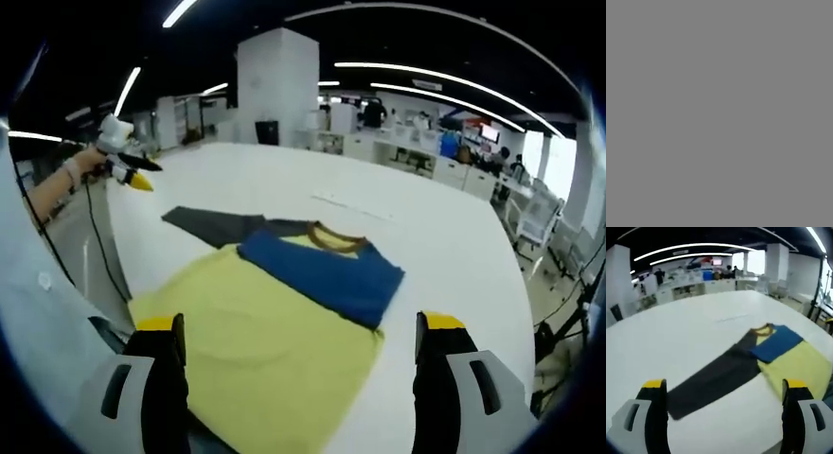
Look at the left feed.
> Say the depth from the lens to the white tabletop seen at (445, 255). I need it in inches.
Seen from the camera, the white tabletop seen at (445, 255) lies at a depth of 15.3 inches.
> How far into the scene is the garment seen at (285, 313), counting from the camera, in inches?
In camera coordinates, the garment seen at (285, 313) has a depth of 11.1 inches.
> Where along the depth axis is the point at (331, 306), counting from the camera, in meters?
Looking through the camera, the point at (331, 306) is about 0.287 meters away.
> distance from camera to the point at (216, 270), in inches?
The point at (216, 270) has a depth from the camera of 13.8 inches.
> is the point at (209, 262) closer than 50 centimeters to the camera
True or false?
true
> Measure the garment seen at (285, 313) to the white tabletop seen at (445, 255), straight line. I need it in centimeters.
The 3D distance between the garment seen at (285, 313) and the white tabletop seen at (445, 255) comes to 39.4 centimeters.
